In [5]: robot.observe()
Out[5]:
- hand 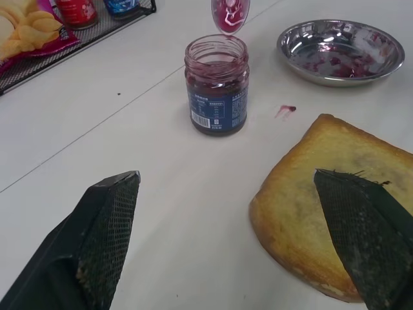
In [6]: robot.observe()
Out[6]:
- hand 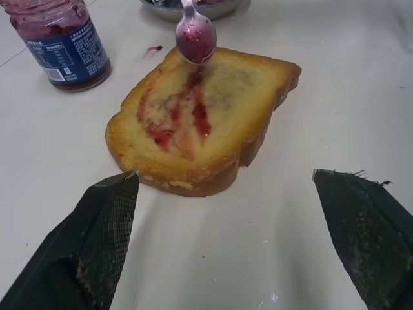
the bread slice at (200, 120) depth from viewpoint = 17.0 cm.
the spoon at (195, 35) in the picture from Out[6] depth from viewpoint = 16.7 cm.
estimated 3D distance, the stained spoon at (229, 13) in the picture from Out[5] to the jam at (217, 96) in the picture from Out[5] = 7.0 cm.
